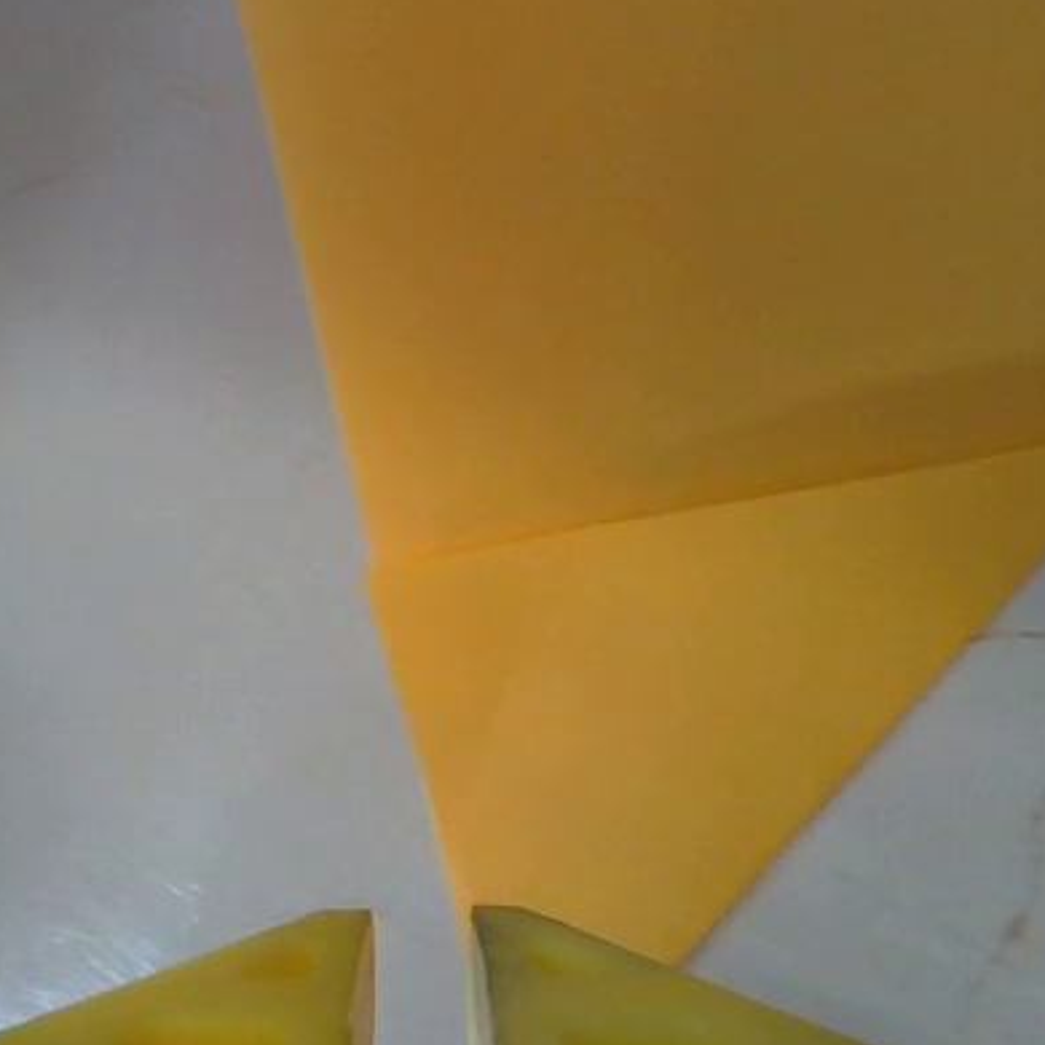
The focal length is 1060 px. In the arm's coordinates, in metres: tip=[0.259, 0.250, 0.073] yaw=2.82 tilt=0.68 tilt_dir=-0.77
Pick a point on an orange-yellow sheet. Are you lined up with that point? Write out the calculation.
Orange-yellow sheet: pixel (676, 223)
Spot straight below the gripper: (686, 765)
Error right in the image ≈ -0.004 m
Error up in the image ≈ 0.070 m
Image right, in the arm's axes = (cos(yaw), sin(yaw)) = (cos(2.82), sin(2.82)) = (-0.949, 0.316)
Image up, in the arm's axes = (-sin(yaw), cos(yaw)) = (-0.316, -0.949)
Move = error right · image right + error up · image up = -0.004 · (-0.949, 0.316) + 0.070 · (-0.316, -0.949) = (-0.018, -0.068) m
New position = tip + move = (0.259, 0.250) + (-0.018, -0.068) = (0.241, 0.182) m
Distance to move = √((-0.018)² + (-0.068)²) = 0.070 m
Lined up (within 0.02 m)? 0.070 ≥ 0.02, so no
